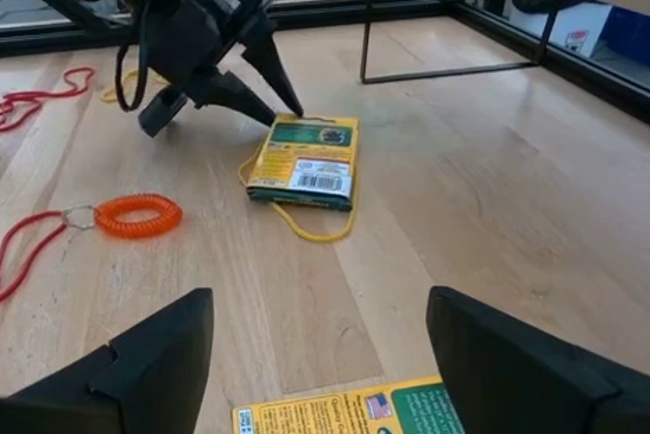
Question: Distance between end-effector fingertips and the yellow packet at [306, 162], in metres? Leave out the unit.
Answer: 0.233

Question: Under 0.1 m from my fingertips to the green label at [290, 133]?
Answer: no

